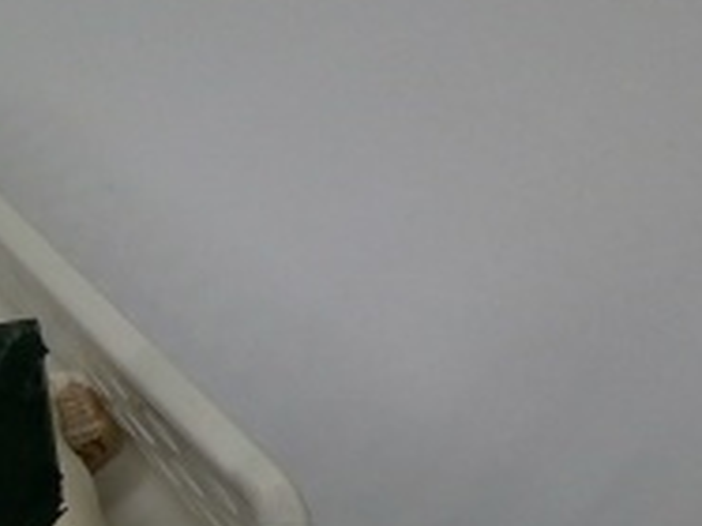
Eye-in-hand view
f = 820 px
measured depth of pixel (557, 77) (millimetres) ... 270
pixel (159, 201) camera distance (millimetres) ... 265
pixel (16, 219) vs pixel (437, 107) farther ... pixel (437, 107)
pixel (317, 204) camera range (millimetres) ... 252
pixel (343, 227) camera depth (millimetres) ... 245
